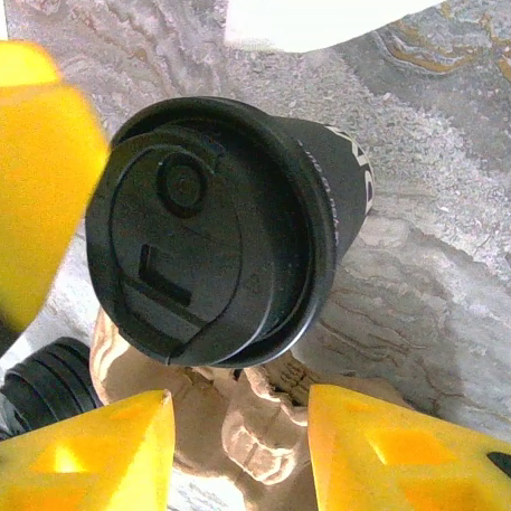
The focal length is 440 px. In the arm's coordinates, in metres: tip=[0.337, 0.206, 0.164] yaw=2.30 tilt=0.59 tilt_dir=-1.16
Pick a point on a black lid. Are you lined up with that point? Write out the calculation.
Black lid: pixel (208, 219)
Spot straight below the gripper: (316, 332)
Gap right in the image ≈ -0.026 m
Gap up in the image ≈ 0.034 m
Image right, in the arm's axes = (cos(yaw), sin(yaw)) = (cos(2.30), sin(2.30)) = (-0.666, 0.746)
Image up, in the arm's axes = (-sin(yaw), cos(yaw)) = (-0.746, -0.666)
Move = gap right × image right + gap up × image up = -0.026 × (-0.666, 0.746) + 0.034 × (-0.746, -0.666) = (-0.008, -0.042) m
Target = tip + move = (0.337, 0.206) + (-0.008, -0.042) = (0.329, 0.164) m
Distance to move = √((-0.008)² + (-0.042)²) = 0.043 m
Lined up (within 0.02 m)? 0.043 ≥ 0.02, so no
